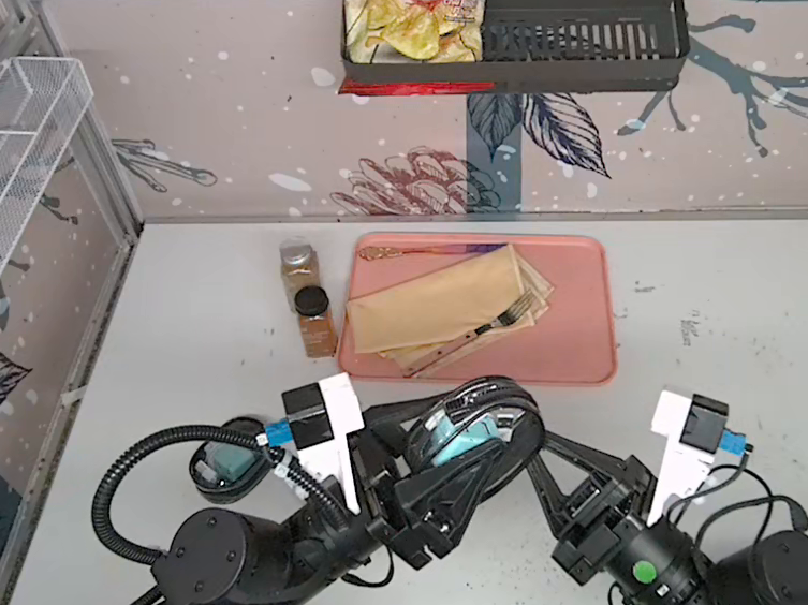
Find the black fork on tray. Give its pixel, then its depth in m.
(515, 310), 1.096 m
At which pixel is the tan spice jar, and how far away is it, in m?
(300, 268), 1.056 m
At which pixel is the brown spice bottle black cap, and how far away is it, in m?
(317, 323), 1.010 m
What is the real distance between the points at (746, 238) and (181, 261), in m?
0.88
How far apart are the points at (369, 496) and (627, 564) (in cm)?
18.1
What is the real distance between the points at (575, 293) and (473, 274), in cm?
14.9
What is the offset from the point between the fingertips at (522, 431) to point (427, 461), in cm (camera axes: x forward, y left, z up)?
-4.3, 6.8, -1.2
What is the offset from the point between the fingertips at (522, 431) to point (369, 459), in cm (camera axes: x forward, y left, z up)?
-2.2, 10.9, -1.6
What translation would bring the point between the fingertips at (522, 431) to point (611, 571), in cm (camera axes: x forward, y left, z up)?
-3.3, -5.9, -9.0
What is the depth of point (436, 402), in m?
0.58
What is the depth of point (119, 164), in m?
1.19
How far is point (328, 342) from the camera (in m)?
1.04
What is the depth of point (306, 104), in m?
1.11
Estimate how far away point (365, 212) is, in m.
1.27
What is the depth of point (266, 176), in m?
1.22
